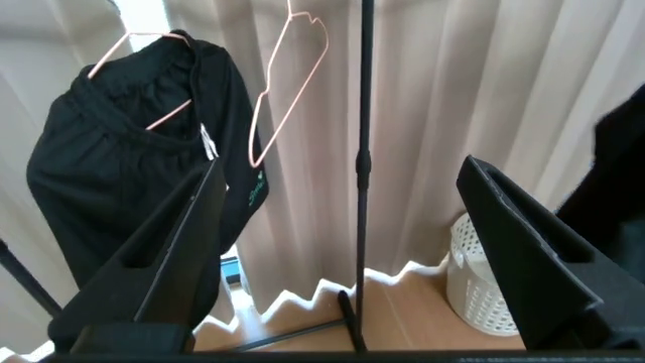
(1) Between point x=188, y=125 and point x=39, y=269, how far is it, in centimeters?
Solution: approx. 77.0 cm
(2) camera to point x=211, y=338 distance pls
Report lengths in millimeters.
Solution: approx. 1259 mm
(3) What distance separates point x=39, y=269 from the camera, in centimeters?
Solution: approx. 95.1 cm
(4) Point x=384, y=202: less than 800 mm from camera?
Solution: no
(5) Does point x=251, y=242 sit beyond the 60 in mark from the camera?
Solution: no
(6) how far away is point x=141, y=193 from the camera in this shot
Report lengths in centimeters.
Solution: approx. 48.7 cm
